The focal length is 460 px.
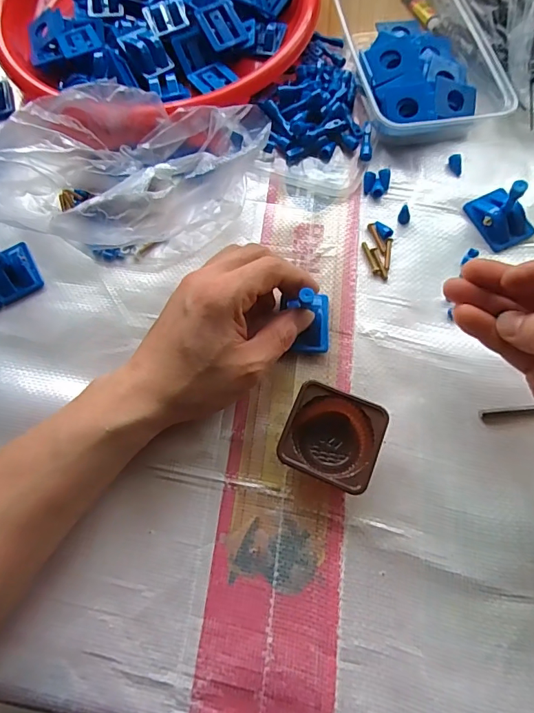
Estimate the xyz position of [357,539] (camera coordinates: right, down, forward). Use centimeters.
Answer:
(5.2, 10.6, 28.6)

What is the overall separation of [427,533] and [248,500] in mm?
106

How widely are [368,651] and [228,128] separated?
1.113ft

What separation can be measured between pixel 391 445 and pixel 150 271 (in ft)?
0.697

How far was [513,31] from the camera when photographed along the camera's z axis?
375 mm

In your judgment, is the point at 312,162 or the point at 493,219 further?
the point at 312,162

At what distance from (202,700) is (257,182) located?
1.138 ft

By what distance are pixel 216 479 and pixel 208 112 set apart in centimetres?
26.7

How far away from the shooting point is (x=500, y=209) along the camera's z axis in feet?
1.126

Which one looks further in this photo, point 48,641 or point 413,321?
point 413,321

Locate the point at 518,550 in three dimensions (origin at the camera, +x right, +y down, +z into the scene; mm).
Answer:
(142, 109, 286)

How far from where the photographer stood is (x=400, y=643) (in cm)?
27.2

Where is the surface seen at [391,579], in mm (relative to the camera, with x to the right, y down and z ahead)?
(70, 125, 281)

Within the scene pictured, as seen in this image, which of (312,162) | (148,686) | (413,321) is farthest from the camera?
(312,162)

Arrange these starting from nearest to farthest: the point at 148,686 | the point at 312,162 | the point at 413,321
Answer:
the point at 148,686 → the point at 413,321 → the point at 312,162

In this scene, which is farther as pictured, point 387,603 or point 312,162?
point 312,162

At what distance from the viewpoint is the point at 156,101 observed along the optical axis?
335 millimetres

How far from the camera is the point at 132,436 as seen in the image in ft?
0.869

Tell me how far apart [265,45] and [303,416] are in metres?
0.348

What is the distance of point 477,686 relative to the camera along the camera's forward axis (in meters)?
0.266

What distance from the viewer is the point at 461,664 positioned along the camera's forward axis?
0.884ft

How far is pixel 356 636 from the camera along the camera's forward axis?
27.1cm

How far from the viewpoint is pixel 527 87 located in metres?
0.372
